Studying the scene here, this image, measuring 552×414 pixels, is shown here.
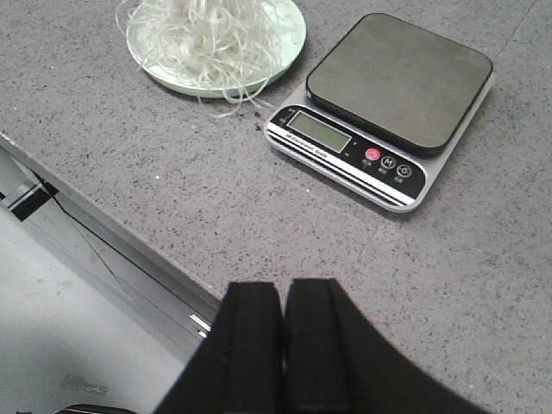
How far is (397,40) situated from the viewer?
0.416 meters

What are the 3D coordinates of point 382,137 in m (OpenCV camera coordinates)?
(0.093, -0.051, 0.363)

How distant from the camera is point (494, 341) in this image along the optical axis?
0.300 metres

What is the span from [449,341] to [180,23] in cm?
35.3

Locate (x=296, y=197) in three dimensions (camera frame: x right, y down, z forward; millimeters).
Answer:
(19, 0, 358)

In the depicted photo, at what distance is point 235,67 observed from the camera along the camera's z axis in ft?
1.305

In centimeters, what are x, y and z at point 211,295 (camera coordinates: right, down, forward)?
(-4.5, 7.2, 31.3)

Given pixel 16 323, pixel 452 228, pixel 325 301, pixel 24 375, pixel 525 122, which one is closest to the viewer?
pixel 325 301

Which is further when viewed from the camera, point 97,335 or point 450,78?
point 97,335

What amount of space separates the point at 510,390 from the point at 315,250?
0.159m

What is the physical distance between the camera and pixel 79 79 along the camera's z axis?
1.396 feet

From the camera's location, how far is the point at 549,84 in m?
0.444

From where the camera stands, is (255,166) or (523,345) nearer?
(523,345)

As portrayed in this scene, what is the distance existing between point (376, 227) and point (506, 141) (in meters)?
0.163

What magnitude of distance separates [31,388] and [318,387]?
1231 mm

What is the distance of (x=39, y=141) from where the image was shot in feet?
1.251

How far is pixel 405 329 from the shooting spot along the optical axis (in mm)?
302

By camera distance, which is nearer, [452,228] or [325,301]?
[325,301]

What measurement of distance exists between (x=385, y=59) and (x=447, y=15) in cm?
16.6

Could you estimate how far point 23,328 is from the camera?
1132 millimetres

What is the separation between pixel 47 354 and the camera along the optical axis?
1098 millimetres

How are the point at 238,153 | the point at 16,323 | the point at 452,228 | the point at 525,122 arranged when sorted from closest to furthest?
the point at 452,228
the point at 238,153
the point at 525,122
the point at 16,323

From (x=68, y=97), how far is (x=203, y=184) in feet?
0.553
